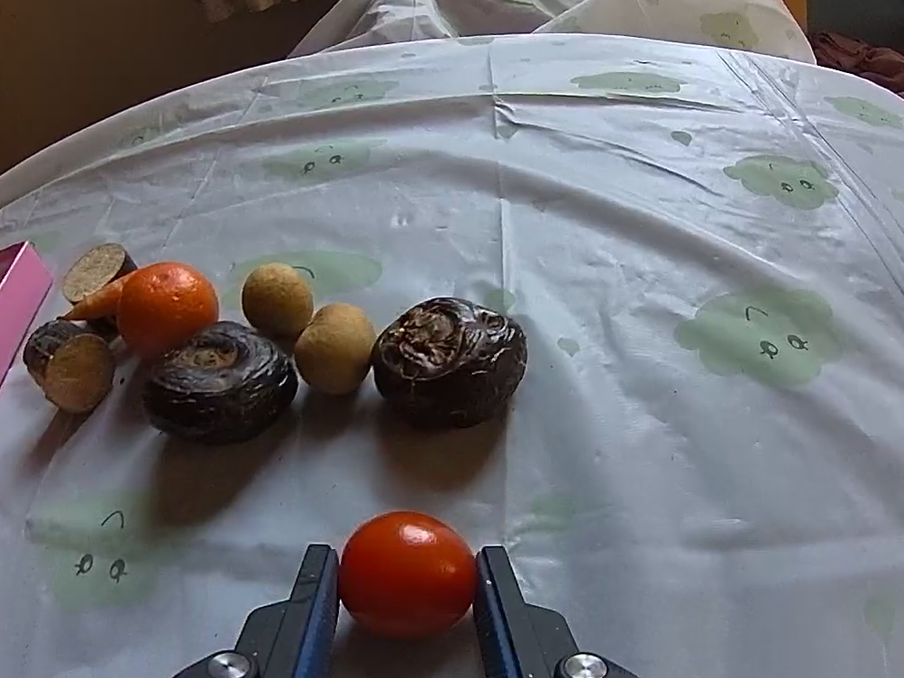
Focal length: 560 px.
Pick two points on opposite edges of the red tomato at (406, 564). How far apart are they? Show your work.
True span: about 2.7 cm
Edge pixels: (404, 511), (411, 637)
Span in pixels = sqrt((411 - 404)^2 + (637 - 511)^2) = 126 px
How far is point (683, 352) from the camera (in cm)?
15.8
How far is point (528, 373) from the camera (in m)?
0.164
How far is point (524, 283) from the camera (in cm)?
18.8
